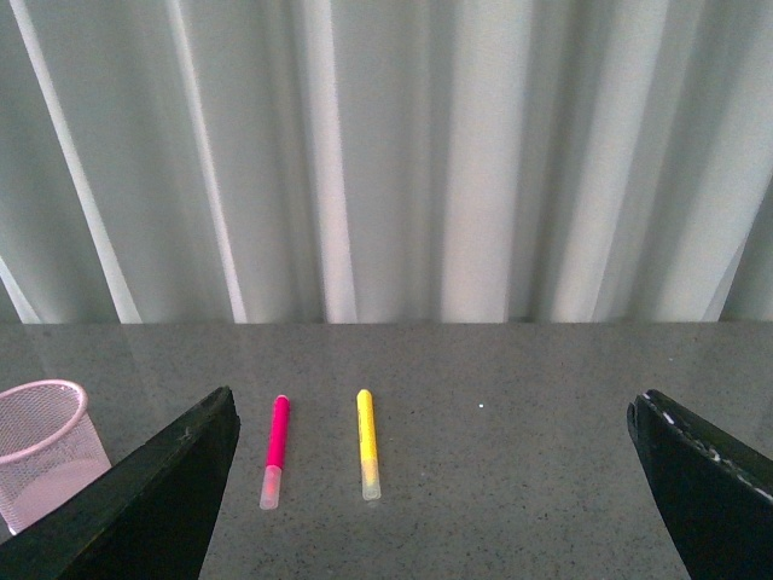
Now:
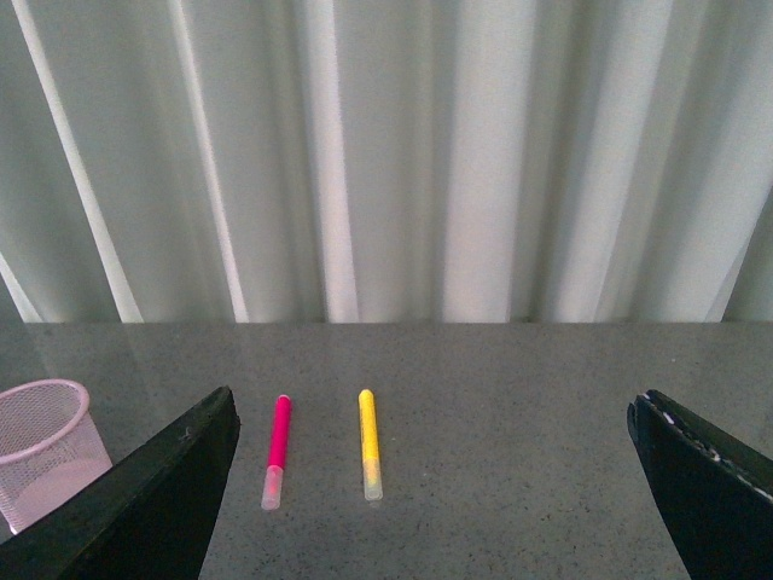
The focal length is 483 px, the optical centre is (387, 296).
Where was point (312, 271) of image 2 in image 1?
[310, 271]
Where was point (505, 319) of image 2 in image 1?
[503, 319]
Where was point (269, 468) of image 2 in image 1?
[268, 467]
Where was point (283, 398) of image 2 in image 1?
[281, 398]
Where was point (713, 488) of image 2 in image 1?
on the gripper
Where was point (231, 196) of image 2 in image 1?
[229, 197]
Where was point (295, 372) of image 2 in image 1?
[293, 373]
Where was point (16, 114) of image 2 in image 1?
[14, 115]
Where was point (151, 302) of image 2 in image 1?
[150, 303]
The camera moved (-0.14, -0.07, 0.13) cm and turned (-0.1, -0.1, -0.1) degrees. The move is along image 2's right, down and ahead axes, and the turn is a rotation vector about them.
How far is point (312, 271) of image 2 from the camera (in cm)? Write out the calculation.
In image 1: (310, 271)
Lens distortion: small
Without the rotation = (310, 271) rotated by (0.1, 0.1, 0.1) degrees = (311, 270)
Shift in x = 311 - 312 = -1 px, too small to triangulate
Estimated depth ≈ 68.5 cm
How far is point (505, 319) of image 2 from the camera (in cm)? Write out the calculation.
In image 1: (503, 319)
Lens distortion: small
Without the rotation = (503, 319) rotated by (0.1, 0.1, 0.1) degrees = (504, 318)
Shift in x = 504 - 505 = -1 px, too small to triangulate
Estimated depth ≈ 67.6 cm
